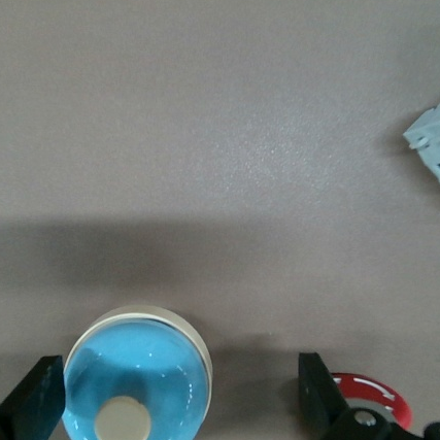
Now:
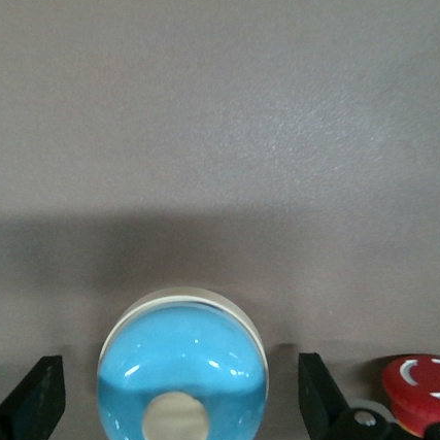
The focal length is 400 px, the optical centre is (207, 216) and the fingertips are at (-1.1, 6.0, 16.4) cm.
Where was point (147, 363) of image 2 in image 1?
[105, 371]
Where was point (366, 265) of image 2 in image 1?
[303, 294]
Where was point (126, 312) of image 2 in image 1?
[95, 322]
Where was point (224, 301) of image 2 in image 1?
[177, 319]
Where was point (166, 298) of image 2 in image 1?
[127, 314]
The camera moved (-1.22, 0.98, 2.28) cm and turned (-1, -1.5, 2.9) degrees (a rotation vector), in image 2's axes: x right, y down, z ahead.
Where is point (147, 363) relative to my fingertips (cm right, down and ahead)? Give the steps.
In image 1: (105, 371)
Lens distortion: small
Corrected for the turn = (105, 371) rotated by (1, 1.5, -2.9) degrees = (124, 367)
Shift in x = 124 − 147 = -23 px
Pixels from centre = 124 − 207 = -83 px
Depth = (focal length × move right − pixels from centre × move ahead) / shift = (400 × (-1.22) − (-83) × 2.28) / (-23) = (-488 − (-189.24)) / (-23) = -298.76 / (-23) = 13.0 cm
Right of the camera = (x − centre x) × depth / focal length = (147 − 207) × 13.0 / 400 = -1.9 cm
Down from the camera = (y − centre y) × depth / focal length = (363 − 216) × 13.0 / 400 = 4.8 cm
Offset = (right, down, depth) − fingertips = (-1.9, 4.8, 13.0) − (-1.1, 6.0, 16.4) = (-0.8, -1.2, -3.4) cm
Would the fingertips close on that exact spot? maybe
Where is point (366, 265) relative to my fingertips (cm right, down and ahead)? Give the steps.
In image 1: (303, 294)
Lens distortion: small
Corrected for the turn = (303, 294) rotated by (1, 1.5, -2.9) degrees = (317, 282)
Shift in x = 317 − 366 = -49 px
Pixels from centre = 317 − 207 = 110 px
Depth = (focal length × move right − pixels from centre × move ahead) / shift = (400 × (-1.22) − 110 × 2.28) / (-49) = (-488 − 250.8) / (-49) = -738.8 / (-49) = 15.1 cm
Right of the camera = (x − centre x) × depth / focal length = (366 − 207) × 15.1 / 400 = 6.0 cm
Down from the camera = (y − centre y) × depth / focal length = (265 − 216) × 15.1 / 400 = 1.8 cm
Offset = (right, down, depth) − fingertips = (6.0, 1.8, 15.1) − (-1.1, 6.0, 16.4) = (7.1, -4.2, -1.3) cm
Would the fingertips close on that exact spot? no
